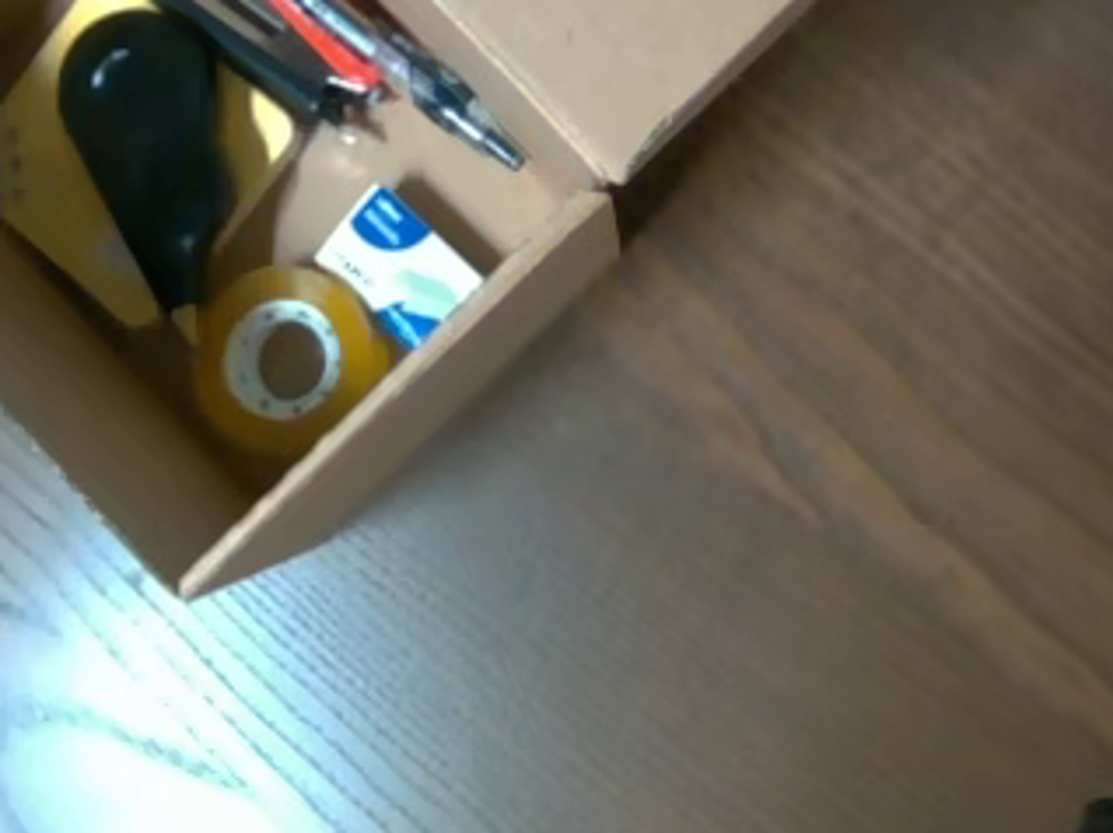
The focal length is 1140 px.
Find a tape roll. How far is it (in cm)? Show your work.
Pixel: (292, 355)
Edge pixels: (211, 417), (355, 290)
Size in the image = √((355 − 211)² + (417 − 290)²) = 192 px
Real size ≈ 5.8 cm
Distance from the camera = focal length × real size / size in the image = 1140 × 5.8 / 192 = 34.4 cm
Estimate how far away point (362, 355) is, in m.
0.331
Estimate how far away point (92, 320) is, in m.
0.351
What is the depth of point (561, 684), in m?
0.350
